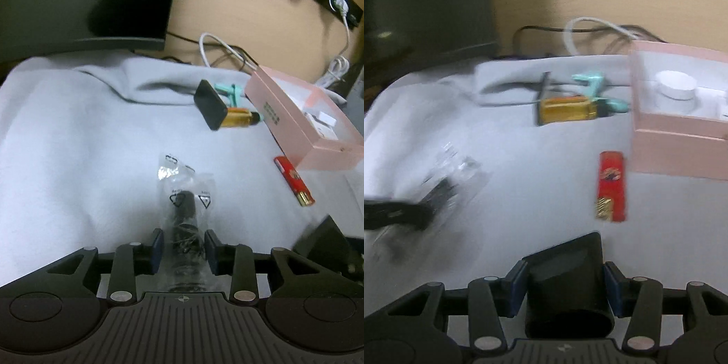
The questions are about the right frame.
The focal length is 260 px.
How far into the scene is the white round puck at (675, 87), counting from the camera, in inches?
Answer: The white round puck at (675, 87) sits about 10.5 inches away.
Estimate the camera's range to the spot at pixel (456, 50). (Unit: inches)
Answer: Roughly 13.7 inches.
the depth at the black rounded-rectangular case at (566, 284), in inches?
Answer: I'd say 4.6 inches.
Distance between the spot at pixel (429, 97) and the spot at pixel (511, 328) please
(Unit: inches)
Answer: I get 13.7 inches.
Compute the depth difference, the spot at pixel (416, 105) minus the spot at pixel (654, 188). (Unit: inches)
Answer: Around 4.7 inches deeper.
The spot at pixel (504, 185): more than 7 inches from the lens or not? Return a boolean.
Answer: true
